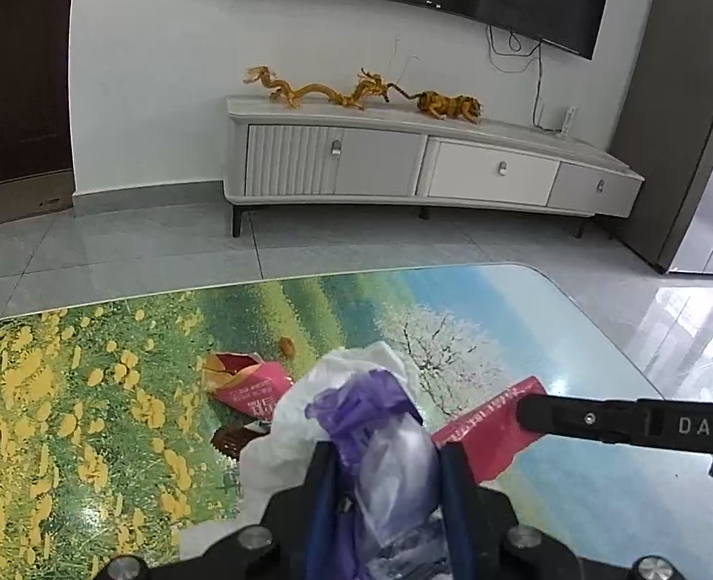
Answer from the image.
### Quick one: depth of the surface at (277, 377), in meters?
0.250 m

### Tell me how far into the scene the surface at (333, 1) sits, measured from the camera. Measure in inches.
50.7 in

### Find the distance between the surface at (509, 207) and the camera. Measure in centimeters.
165.8 cm

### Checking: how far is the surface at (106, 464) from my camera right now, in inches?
8.3 in

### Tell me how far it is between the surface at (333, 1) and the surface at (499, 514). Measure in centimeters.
160.3 cm

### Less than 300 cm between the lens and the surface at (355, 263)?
yep

